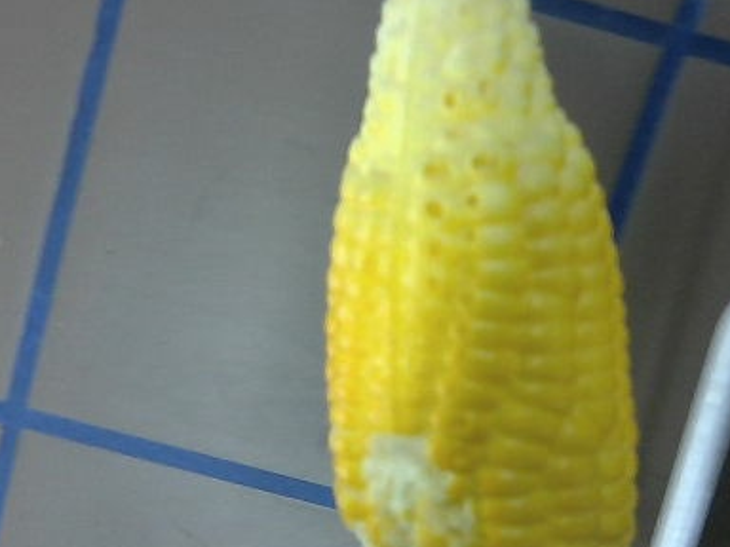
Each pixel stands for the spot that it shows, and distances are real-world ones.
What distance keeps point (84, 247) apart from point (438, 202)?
318 millimetres

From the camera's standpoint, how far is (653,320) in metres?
0.381

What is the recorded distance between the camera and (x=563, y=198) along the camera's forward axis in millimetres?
109

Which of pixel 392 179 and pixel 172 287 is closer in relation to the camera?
pixel 392 179

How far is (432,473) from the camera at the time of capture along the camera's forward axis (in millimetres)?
111

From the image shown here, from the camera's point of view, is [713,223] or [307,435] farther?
[307,435]

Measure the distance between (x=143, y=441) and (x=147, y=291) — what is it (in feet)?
0.227

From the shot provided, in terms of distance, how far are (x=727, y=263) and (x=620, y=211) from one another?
0.170ft

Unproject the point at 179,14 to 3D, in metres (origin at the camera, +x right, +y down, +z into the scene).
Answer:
(-0.078, -0.110, 0.381)

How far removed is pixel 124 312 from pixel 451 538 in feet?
1.024

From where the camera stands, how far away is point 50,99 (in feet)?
1.280

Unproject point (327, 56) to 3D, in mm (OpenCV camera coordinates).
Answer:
(-16, -92, 378)

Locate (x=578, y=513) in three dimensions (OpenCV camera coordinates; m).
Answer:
(0.028, 0.031, 0.112)

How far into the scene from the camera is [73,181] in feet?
1.293

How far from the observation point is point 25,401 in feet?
1.340

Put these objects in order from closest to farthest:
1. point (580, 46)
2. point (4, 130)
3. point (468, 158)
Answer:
point (468, 158) < point (580, 46) < point (4, 130)

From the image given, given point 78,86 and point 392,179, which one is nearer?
point 392,179

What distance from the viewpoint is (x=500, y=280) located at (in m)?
0.107

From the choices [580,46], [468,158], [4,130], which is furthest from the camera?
[4,130]

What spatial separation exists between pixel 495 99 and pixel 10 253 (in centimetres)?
33.9

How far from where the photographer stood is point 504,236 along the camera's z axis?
0.349ft

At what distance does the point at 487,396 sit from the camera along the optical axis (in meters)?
0.108

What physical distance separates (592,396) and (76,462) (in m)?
0.347
